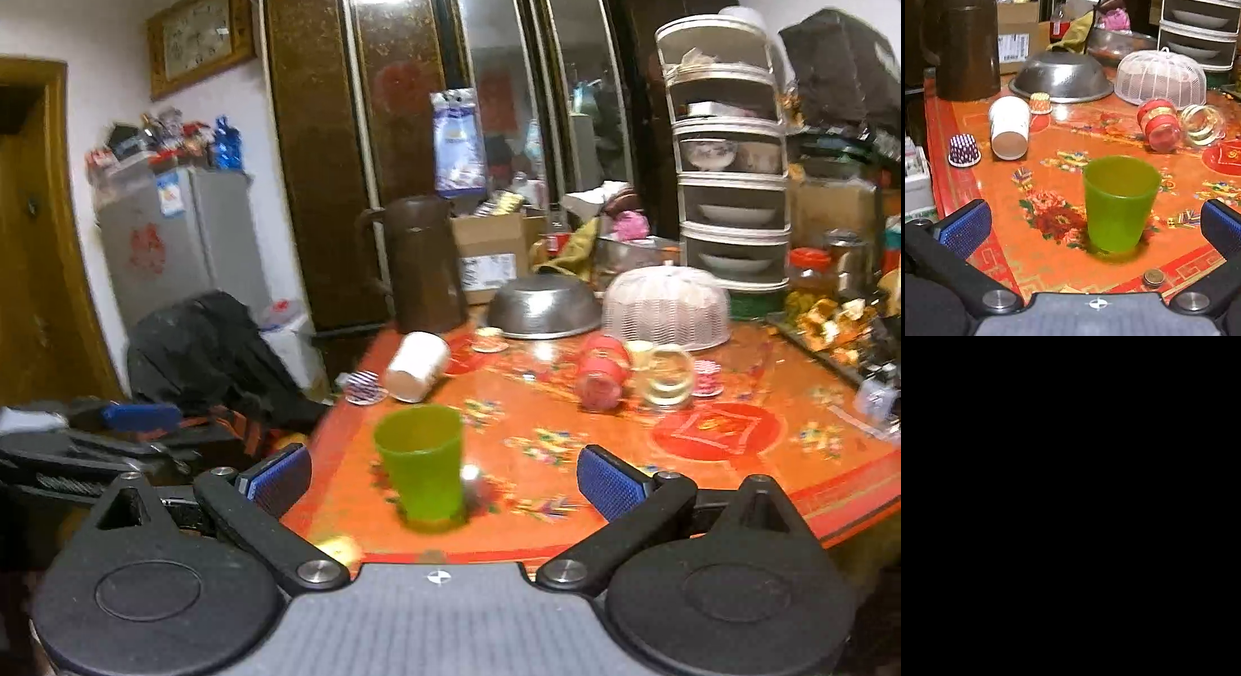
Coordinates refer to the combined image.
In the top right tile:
Q1. How wide does the hand have to open to take the green plastic cup at (1120, 207)? Answer in a sentence.
A1. I'd say 6.2cm.

Q2. Quick check: the white paper cup at (1009, 132) wider than 11cm? (Y/N)
A2. N

Q3. Using depth, how far is the green plastic cup at (1120, 207) from the upturned metal bowl at (1062, 80)? Tell me briefly.
A3. About 47.3cm, straight-line.

